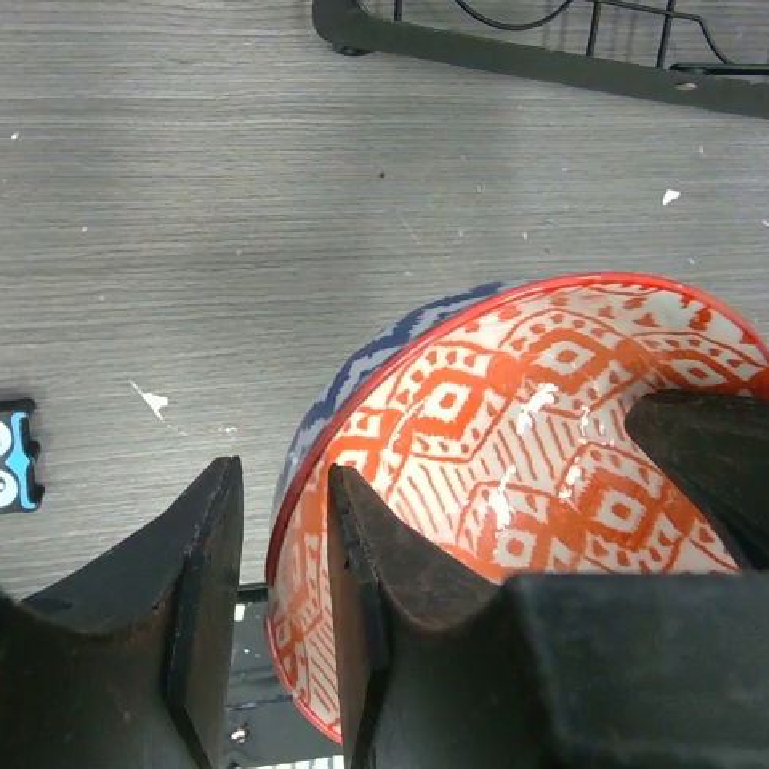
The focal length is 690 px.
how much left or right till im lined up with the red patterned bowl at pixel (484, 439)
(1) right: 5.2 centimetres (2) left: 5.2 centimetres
(1) right: 5.2 centimetres
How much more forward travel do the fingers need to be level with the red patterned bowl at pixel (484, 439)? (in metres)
0.023 metres
